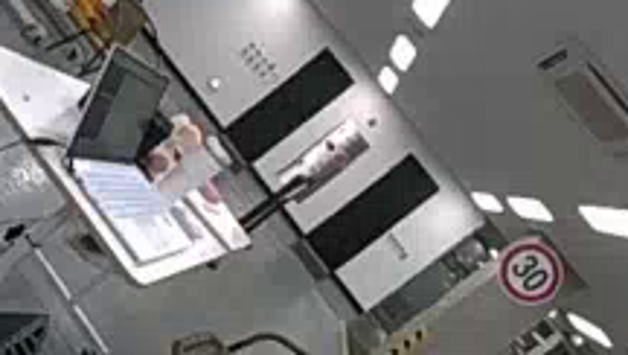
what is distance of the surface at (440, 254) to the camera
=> 32.7 feet
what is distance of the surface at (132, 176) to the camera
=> 4.8 feet
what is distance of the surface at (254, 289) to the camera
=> 18.3 feet
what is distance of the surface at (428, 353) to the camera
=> 26.1 feet
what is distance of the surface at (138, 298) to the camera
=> 9.9 feet
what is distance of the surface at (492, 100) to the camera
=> 19.7 feet
